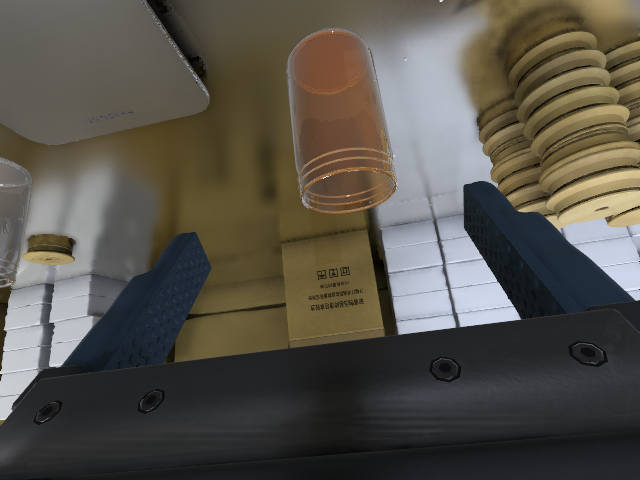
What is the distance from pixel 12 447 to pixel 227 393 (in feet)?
0.123

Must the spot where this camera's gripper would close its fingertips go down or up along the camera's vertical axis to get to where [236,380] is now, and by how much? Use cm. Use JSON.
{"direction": "down", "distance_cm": 2.9}

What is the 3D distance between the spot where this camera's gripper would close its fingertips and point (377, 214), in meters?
0.477

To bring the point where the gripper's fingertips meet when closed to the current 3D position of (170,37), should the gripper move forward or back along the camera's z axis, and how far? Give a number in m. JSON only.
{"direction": "forward", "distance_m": 0.086}

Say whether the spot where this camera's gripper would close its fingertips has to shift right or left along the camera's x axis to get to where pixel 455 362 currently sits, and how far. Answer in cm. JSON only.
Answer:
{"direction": "right", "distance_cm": 1.8}

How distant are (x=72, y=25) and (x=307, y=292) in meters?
0.511

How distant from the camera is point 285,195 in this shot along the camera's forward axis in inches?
20.11

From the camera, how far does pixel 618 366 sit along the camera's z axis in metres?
0.051

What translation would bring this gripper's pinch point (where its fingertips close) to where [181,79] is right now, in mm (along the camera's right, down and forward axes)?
(-107, -115, 117)

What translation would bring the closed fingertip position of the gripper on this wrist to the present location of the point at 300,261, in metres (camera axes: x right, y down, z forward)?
(-0.040, 0.045, 0.527)

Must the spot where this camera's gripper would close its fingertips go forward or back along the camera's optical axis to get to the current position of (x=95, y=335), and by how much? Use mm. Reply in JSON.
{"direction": "back", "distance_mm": 48}

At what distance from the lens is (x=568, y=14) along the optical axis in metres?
0.275

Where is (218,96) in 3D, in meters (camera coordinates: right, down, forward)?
(-0.089, -0.125, 0.315)

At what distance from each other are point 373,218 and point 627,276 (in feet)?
1.366

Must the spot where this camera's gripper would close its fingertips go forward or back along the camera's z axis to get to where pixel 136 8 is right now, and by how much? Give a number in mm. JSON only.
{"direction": "forward", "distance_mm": 62}

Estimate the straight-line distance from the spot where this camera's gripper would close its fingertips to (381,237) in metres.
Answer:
0.549

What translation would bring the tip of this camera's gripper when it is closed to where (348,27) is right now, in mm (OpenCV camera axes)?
(18, -151, 112)

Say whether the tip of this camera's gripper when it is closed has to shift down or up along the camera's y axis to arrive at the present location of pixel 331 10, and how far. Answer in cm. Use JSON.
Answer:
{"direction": "up", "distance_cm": 15.5}

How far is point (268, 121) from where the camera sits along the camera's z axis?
0.354 meters

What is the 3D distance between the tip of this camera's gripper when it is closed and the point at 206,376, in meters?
0.095
